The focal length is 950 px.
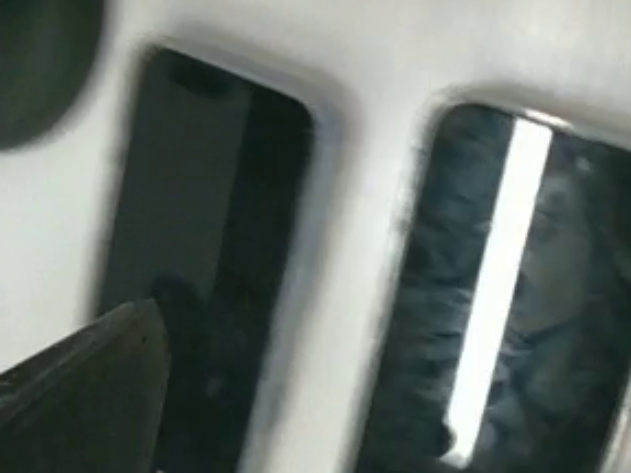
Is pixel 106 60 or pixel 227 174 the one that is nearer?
pixel 227 174

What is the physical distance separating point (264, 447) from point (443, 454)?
0.07 m

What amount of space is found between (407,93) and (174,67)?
0.261ft

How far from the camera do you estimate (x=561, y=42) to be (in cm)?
25.0

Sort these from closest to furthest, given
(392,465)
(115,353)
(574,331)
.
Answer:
(115,353) → (574,331) → (392,465)

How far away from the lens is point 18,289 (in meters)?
0.37

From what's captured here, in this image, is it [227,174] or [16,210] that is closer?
[227,174]

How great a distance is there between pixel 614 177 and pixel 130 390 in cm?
15.3

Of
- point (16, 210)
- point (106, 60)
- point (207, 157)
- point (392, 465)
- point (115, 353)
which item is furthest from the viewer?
point (16, 210)

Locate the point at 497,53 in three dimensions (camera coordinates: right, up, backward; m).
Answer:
(0.051, 0.051, -0.260)

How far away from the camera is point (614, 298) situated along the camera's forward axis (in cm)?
24.6

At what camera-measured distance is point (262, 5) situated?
298mm

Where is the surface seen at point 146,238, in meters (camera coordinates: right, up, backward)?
(-0.055, 0.000, -0.326)

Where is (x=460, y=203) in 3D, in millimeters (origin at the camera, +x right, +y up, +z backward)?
(42, 9, -266)

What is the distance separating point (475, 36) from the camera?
263 mm

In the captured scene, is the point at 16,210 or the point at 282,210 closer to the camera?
the point at 282,210

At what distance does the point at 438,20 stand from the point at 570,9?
39 mm

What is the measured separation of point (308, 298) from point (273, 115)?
0.06 m

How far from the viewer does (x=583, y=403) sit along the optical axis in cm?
25.4

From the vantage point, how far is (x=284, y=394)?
1.030 feet

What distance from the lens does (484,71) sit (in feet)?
0.86

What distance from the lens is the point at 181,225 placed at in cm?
31.8

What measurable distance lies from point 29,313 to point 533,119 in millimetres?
209
